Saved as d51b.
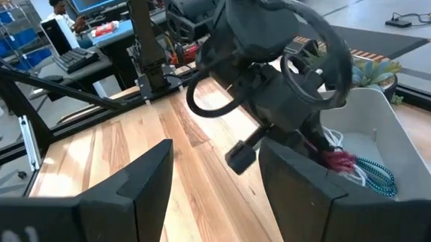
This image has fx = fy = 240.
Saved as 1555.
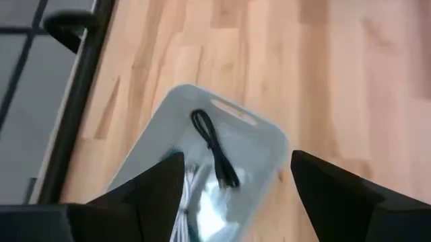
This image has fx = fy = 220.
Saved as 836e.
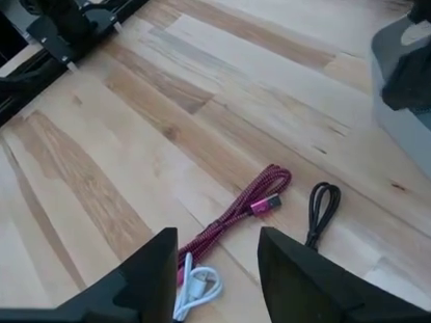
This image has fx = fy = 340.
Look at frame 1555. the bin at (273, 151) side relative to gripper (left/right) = right
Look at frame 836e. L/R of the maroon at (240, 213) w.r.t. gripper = right
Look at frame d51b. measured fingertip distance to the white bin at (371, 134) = 377 mm
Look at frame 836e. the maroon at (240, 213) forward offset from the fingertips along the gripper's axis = 201 mm
